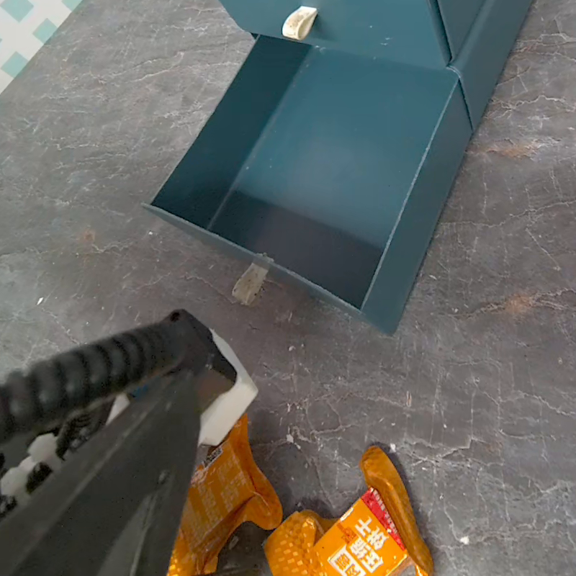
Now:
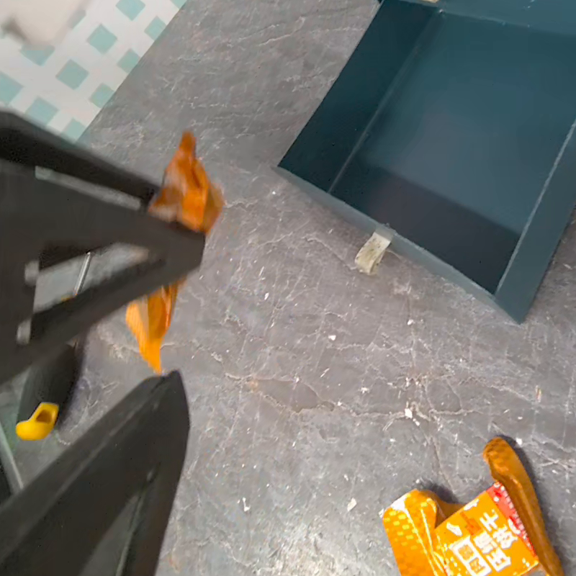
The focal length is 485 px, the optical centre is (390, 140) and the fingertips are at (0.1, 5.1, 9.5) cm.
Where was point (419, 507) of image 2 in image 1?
[301, 529]
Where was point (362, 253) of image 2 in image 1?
[239, 285]
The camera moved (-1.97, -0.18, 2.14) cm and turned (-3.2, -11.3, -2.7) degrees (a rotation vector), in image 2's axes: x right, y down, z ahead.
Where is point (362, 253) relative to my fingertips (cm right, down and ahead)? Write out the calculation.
Same point in image 1: (239, 285)
Lens distortion: small
Corrected for the turn = (239, 285) rotated by (3.2, 11.3, 2.7) degrees = (335, 246)
Disparity in x = 335 - 362 = -27 px
Pixels from centre = 335 - 390 = -55 px
Depth = (focal length × move right - pixels from centre × move ahead) / disparity = (485 × (-1.97) - (-55) × 2.14) / (-27) = (-955.45 - (-117.7)) / (-27) = -837.75 / (-27) = 31.0 cm
Right of the camera ≈ -1.8 cm
Down from the camera ≈ 6.7 cm
From the fingertips = (right, down, depth) - fingertips = (-1.8, 6.7, 31.0) - (0.1, 5.1, 9.5) = (-1.9, 1.6, 21.5) cm
Between the fingers? no
